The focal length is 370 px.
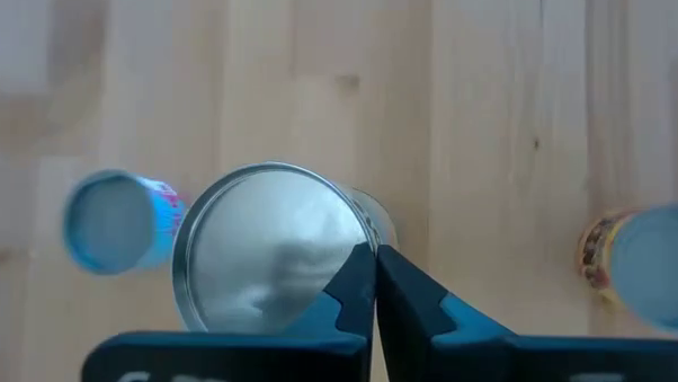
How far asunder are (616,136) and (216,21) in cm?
27.4

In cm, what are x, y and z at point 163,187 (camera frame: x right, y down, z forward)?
(-11.7, -0.2, 24.2)

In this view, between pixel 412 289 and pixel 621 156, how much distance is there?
0.216 m

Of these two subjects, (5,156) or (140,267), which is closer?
(140,267)

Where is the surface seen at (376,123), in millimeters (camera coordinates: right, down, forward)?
(25, -44, 240)

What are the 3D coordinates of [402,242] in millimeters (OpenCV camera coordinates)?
(40, 33, 230)

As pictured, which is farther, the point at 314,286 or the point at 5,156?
the point at 5,156

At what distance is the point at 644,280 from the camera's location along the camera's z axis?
0.185 meters

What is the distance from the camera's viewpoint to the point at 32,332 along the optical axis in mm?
256

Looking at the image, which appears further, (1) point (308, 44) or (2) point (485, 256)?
(1) point (308, 44)

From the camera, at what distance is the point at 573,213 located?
22.0cm

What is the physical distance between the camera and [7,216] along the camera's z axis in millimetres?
267

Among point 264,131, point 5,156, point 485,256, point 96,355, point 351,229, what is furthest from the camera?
point 5,156

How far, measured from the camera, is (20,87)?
276 mm

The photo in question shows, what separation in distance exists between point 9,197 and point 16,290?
69 mm

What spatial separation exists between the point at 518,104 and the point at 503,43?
4.1 cm

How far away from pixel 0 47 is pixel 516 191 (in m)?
0.392

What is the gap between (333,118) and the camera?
0.798ft

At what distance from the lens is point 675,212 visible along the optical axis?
0.185 metres

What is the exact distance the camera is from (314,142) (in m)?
0.243

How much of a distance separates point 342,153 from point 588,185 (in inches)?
5.98

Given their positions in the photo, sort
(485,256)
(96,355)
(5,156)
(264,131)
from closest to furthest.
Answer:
(96,355) < (485,256) < (264,131) < (5,156)

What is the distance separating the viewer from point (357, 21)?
248mm
